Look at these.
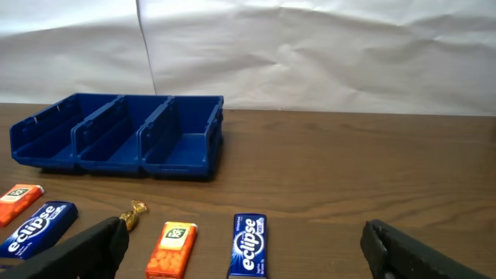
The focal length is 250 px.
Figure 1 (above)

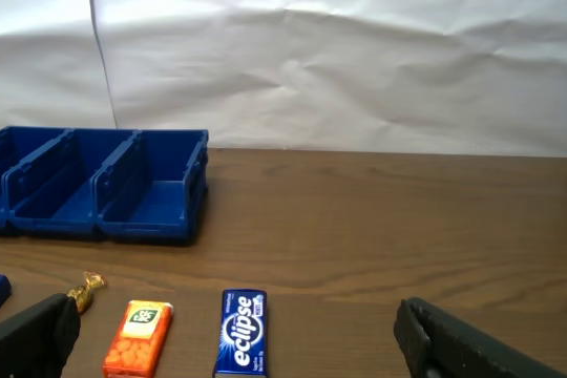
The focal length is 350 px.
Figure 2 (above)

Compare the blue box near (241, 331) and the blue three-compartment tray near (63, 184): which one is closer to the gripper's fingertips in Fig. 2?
blue box
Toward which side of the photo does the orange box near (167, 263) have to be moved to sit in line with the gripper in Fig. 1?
right
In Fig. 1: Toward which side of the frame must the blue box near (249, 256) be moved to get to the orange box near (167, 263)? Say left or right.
left
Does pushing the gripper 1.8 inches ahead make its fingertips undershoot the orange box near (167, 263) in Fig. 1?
Yes.
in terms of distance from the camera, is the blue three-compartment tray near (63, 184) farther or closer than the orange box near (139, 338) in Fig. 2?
farther
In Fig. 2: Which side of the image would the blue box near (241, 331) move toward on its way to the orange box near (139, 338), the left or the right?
left
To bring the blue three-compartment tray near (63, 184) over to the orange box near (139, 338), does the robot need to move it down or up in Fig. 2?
down
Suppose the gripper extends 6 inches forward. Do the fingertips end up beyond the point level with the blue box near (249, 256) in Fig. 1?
Yes.
